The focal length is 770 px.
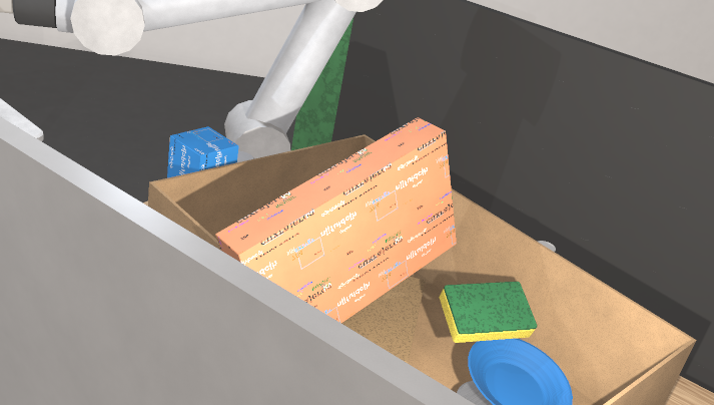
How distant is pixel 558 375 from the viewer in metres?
1.011

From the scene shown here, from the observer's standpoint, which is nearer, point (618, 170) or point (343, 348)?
point (343, 348)

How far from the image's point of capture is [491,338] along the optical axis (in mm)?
1011

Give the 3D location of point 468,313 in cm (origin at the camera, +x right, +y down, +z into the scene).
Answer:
(14.4, 14.4, 100.4)

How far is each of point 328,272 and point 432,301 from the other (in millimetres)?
269

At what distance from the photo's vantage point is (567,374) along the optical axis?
1.086 meters

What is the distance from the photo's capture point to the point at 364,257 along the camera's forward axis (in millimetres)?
1018

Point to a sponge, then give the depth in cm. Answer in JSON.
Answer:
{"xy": [487, 312], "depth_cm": 101.1}

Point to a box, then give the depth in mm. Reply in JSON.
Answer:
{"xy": [354, 224], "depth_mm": 981}

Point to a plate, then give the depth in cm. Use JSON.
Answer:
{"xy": [520, 380], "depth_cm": 100.5}

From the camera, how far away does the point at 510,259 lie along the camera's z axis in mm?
1115

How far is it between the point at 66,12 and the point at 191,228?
394 millimetres

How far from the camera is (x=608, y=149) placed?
54.83 inches

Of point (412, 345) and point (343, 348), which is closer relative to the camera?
point (343, 348)

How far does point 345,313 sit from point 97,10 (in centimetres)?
55.5

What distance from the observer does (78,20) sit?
1093 millimetres

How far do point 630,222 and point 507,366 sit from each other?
0.527 m

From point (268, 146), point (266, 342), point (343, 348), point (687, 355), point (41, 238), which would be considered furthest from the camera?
point (268, 146)

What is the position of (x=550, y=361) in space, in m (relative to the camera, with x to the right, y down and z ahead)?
(0.255, 0.210, 1.024)

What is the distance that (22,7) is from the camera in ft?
3.583
